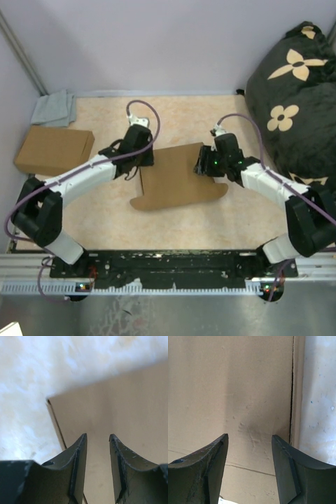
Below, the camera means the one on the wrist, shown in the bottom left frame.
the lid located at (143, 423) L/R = right
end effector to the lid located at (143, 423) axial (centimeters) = 5.1
